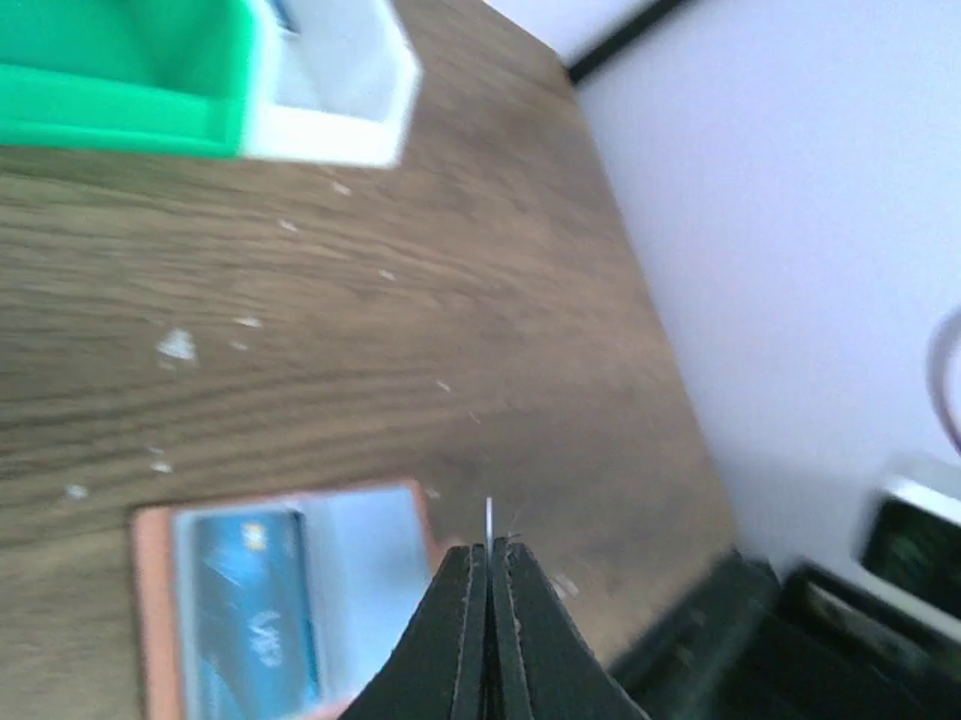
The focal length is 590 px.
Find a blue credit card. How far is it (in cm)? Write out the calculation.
Location: (256, 636)
Edges: (197, 617), (308, 613)
Apparent size = sqrt((308 - 197)^2 + (617 - 613)^2) = 111 px
Physical size ≈ 4.9 cm
Depth = focal length * physical size / apparent size = 590 * 4.9 / 111 = 26.0 cm
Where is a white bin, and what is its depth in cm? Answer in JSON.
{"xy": [338, 78], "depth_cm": 40.7}
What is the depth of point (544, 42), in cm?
81.5
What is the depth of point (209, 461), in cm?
27.0
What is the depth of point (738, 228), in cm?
74.9
